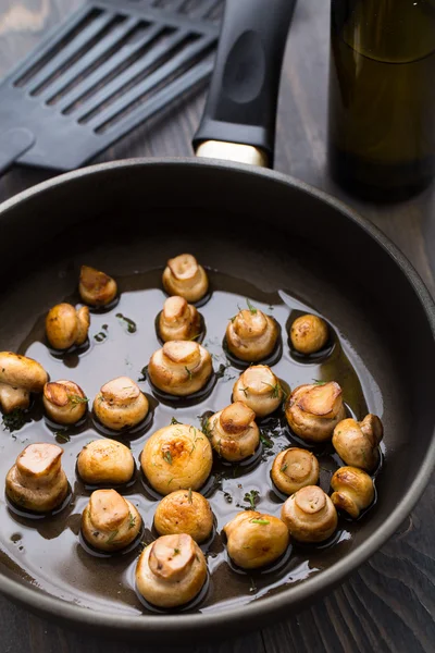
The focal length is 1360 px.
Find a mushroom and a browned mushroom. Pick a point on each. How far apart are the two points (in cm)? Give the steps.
Mushroom: at (171, 570), depth ≈ 64.8 cm
Browned mushroom: at (38, 478), depth ≈ 68.9 cm
Offset across the image ≈ 7.9 cm
Depth offset = 68.9 − 64.8 = 4.1 cm
Distance = √(offset across the image² + depth offset²) = √(7.9² + 4.1²) = 8.9 cm
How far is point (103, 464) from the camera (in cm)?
70.7
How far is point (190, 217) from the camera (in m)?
0.841
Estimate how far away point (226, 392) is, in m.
0.758
